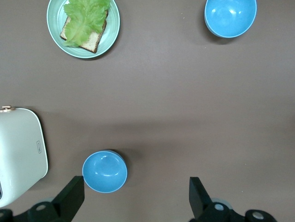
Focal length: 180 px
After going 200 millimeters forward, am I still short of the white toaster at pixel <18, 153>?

Yes.

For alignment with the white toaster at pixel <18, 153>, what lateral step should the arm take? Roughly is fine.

32 centimeters left.

